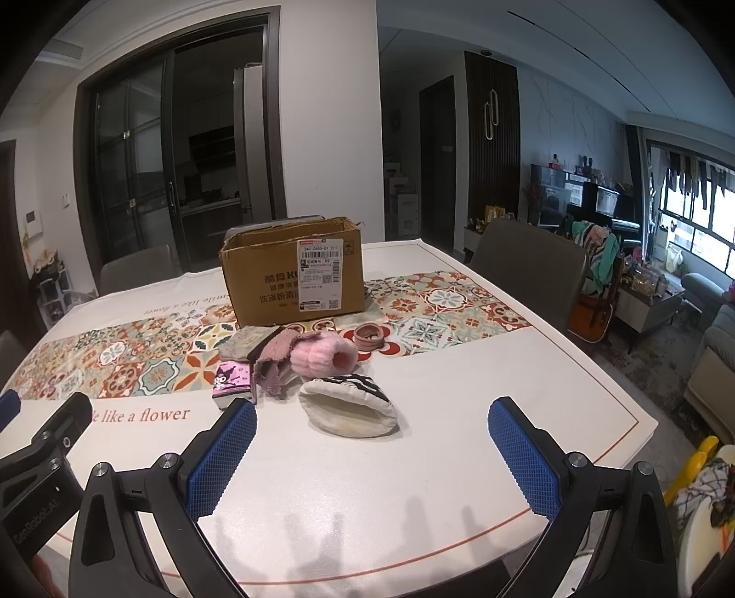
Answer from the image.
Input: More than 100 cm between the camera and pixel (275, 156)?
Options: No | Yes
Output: Yes
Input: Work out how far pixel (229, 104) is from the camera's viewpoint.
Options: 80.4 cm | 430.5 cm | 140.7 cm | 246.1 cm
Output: 246.1 cm
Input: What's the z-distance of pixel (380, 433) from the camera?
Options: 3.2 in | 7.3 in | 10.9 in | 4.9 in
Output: 10.9 in
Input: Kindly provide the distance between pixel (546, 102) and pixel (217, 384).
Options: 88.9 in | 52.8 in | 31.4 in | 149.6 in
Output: 149.6 in
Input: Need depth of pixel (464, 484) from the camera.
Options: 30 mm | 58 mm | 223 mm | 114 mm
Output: 223 mm
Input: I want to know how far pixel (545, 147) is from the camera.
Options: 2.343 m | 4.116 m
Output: 2.343 m
